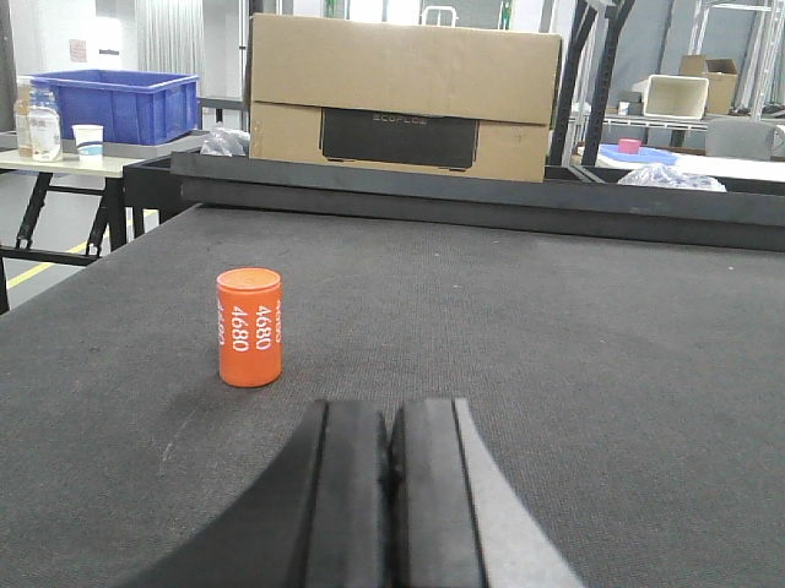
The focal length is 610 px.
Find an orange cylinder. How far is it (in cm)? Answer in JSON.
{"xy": [248, 326], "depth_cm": 41.5}
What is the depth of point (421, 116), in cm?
89.9
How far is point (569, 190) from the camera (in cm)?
89.9
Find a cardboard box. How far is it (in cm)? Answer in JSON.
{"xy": [405, 92], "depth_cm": 89.1}
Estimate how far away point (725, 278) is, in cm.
77.4
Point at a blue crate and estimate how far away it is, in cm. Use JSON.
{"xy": [117, 103], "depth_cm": 142.2}
